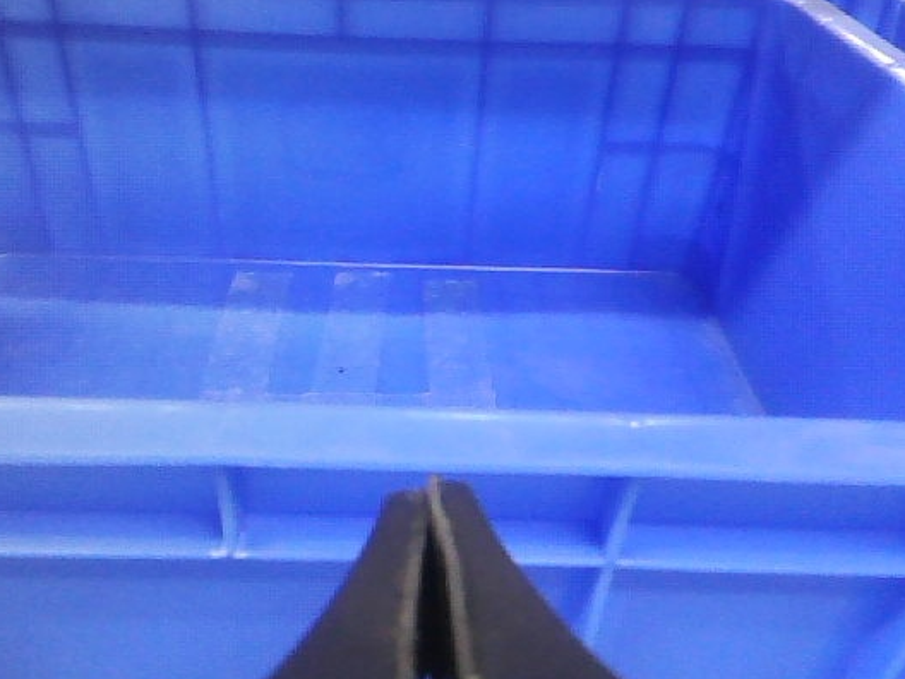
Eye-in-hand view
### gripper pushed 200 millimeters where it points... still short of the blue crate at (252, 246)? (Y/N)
Y

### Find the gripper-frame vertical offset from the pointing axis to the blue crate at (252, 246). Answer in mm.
Down: 48 millimeters

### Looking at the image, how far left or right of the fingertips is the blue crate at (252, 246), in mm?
Left: 87 millimeters

